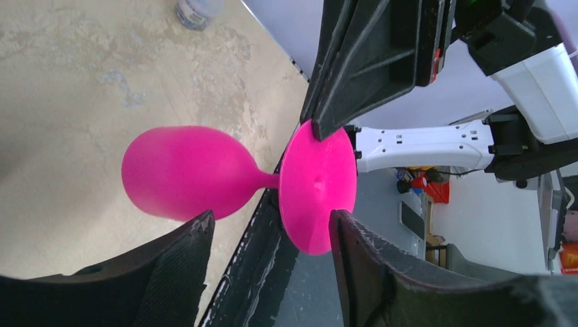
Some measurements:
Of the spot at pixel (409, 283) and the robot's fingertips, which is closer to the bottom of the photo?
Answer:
the spot at pixel (409, 283)
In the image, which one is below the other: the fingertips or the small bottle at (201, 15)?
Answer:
the fingertips
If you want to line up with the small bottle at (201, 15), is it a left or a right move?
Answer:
left
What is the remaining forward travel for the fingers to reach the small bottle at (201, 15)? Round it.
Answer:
0.42 meters
